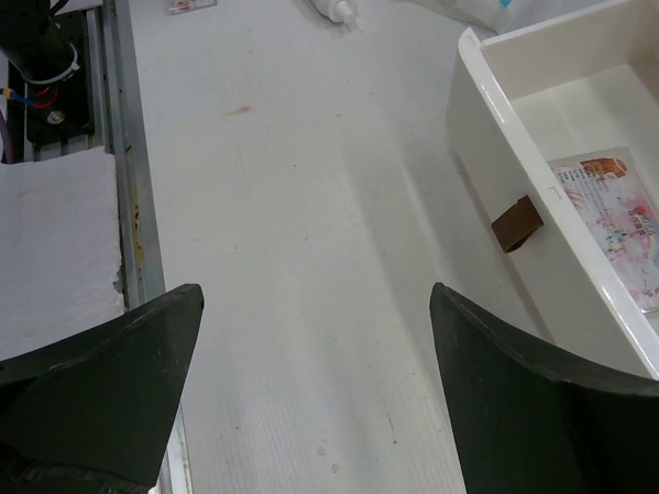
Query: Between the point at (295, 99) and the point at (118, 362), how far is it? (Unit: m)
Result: Roughly 0.415m
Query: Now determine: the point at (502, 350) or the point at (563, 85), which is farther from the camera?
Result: The point at (563, 85)
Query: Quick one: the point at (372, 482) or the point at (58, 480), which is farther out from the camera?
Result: The point at (372, 482)
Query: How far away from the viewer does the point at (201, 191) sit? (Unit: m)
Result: Roughly 0.427m
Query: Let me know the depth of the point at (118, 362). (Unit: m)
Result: Roughly 0.094m
